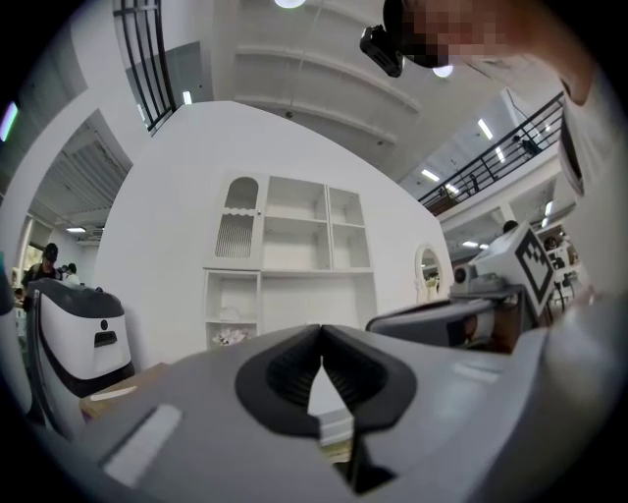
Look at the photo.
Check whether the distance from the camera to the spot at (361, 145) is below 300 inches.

Yep.

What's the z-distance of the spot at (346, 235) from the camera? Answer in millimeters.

1129

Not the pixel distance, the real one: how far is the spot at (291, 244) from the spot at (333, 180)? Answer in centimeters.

80.5

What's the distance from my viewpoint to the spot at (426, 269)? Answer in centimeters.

144.9

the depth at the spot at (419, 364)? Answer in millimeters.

42

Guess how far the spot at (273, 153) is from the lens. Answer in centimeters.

126.5

